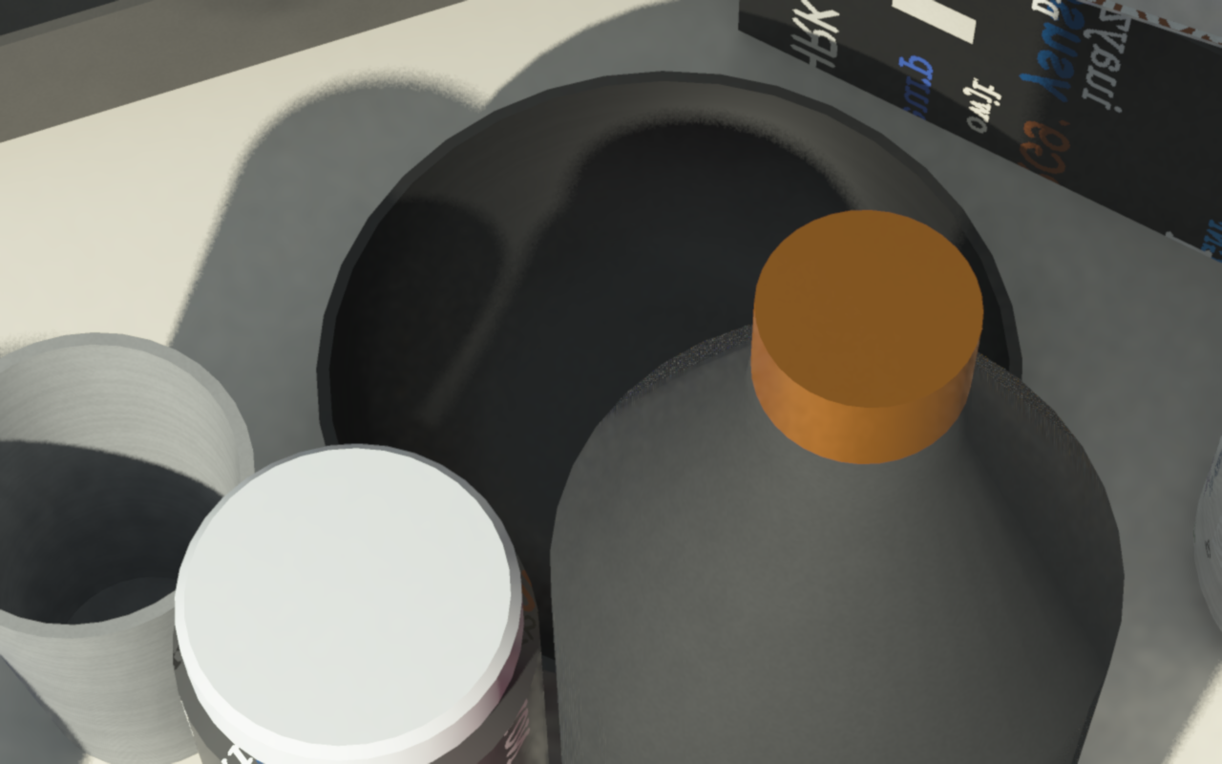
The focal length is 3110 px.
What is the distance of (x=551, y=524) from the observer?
0.73m

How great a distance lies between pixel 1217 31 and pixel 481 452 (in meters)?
0.20

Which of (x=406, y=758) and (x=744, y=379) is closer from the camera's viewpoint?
(x=744, y=379)

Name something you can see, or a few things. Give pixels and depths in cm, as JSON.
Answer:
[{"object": "jar", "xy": [358, 620], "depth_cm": 57.7}]

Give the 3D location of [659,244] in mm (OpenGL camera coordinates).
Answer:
(12, 34, -768)

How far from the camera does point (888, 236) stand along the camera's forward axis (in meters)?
0.41

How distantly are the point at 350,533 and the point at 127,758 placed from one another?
0.473ft

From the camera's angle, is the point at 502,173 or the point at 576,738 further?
the point at 502,173

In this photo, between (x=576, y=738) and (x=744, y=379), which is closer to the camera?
(x=744, y=379)

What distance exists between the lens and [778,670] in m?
0.44

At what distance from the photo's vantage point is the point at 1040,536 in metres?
0.45

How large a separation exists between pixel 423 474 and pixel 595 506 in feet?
0.42

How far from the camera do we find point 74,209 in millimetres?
783

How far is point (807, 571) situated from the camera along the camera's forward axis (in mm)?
431

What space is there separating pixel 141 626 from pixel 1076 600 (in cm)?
23.2

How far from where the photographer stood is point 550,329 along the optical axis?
76.0 cm

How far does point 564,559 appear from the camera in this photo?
47.3 centimetres

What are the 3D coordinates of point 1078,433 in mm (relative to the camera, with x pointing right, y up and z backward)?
(113, -12, -749)
